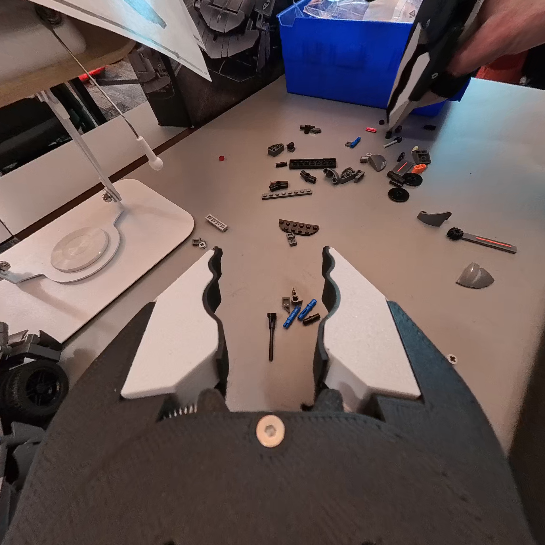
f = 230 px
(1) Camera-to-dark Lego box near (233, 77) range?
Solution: The distance between the lens and the dark Lego box near (233, 77) is 15.8 inches.
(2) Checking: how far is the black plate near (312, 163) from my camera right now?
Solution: Looking through the camera, the black plate near (312, 163) is about 12.6 inches away.
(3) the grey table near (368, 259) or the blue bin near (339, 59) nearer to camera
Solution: From the camera's viewpoint, the closer of the grey table near (368, 259) and the blue bin near (339, 59) is the grey table.
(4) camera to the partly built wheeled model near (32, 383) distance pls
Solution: Looking through the camera, the partly built wheeled model near (32, 383) is about 6.8 inches away.
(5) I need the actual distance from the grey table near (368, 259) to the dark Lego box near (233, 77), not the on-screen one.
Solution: In the real scene, the grey table near (368, 259) and the dark Lego box near (233, 77) are separated by 16.0 inches, point to point.
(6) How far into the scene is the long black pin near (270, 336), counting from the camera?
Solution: The distance between the camera and the long black pin near (270, 336) comes out to 7.9 inches.
